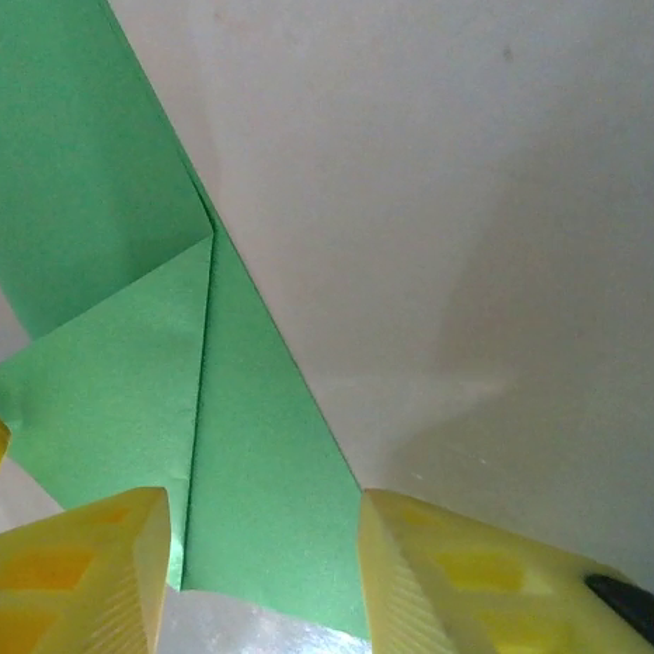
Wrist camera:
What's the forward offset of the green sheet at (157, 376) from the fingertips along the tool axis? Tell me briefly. 3.7 centimeters from the fingertips.
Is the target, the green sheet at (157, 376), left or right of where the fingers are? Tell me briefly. From what I can see, left.
